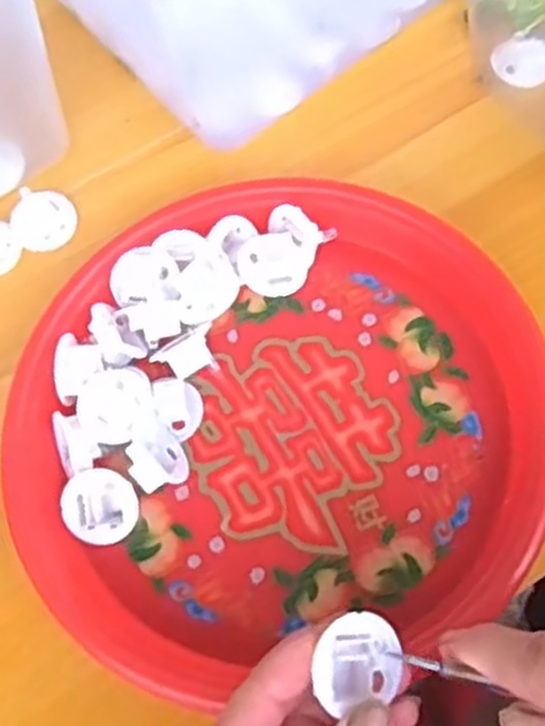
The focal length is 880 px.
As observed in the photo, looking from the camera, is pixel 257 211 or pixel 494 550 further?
pixel 257 211

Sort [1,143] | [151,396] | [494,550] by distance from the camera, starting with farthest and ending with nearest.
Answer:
[1,143], [151,396], [494,550]

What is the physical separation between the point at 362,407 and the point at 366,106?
0.573 feet

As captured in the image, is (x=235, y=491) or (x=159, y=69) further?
(x=159, y=69)

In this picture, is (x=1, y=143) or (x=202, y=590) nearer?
(x=202, y=590)

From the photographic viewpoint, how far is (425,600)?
1.199ft

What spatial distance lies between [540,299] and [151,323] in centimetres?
18.7

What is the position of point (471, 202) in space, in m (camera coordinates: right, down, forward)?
(0.100, -0.081, 0.433)

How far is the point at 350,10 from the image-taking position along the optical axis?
1.579 feet

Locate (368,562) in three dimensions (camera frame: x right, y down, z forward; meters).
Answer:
(0.042, 0.086, 0.379)

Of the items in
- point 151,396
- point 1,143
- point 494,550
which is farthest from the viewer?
point 1,143

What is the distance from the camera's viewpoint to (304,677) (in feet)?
0.908

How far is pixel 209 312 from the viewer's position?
426 millimetres

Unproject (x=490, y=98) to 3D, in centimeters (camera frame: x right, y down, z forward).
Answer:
(11.8, -14.3, 46.5)

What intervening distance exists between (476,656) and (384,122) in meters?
0.294

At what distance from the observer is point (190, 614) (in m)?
0.377

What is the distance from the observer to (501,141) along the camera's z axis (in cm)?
45.1

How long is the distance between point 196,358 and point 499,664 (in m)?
0.206

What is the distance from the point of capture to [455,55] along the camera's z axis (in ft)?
1.541

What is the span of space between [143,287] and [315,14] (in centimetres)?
18.9

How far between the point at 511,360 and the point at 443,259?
0.197 feet

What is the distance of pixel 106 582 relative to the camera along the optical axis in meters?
0.380

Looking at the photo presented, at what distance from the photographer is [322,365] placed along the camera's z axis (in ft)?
1.364
